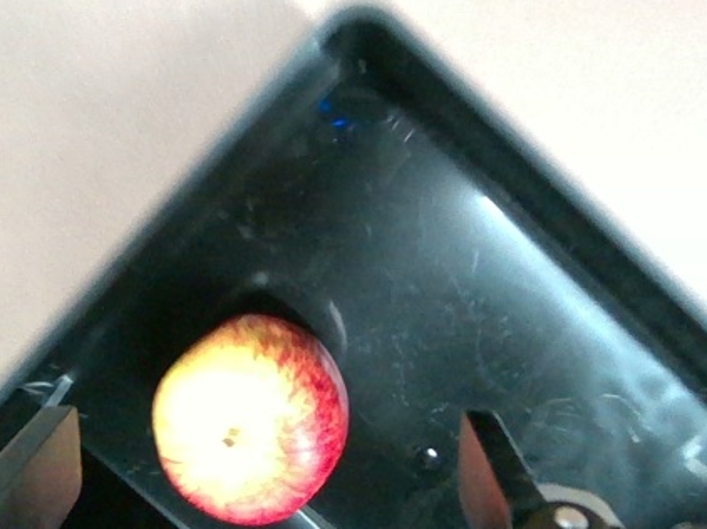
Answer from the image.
> Teleop here, how wide is the apple so I can set the jaws?
0.074m.
> The apple — depth?
0.224m.
